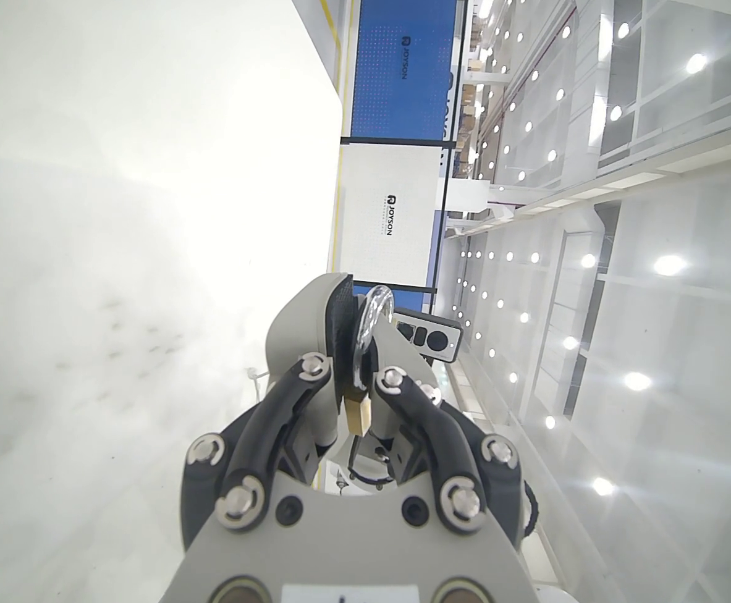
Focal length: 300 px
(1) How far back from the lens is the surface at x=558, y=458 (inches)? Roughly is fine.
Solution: Approx. 196 inches.
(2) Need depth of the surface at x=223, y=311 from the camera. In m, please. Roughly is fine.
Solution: Approx. 0.28 metres.
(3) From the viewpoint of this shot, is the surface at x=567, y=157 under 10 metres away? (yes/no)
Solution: Yes.
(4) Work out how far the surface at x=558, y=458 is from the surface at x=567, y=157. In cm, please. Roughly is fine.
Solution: Approx. 523 centimetres.
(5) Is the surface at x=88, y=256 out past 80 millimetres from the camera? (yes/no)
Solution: Yes.
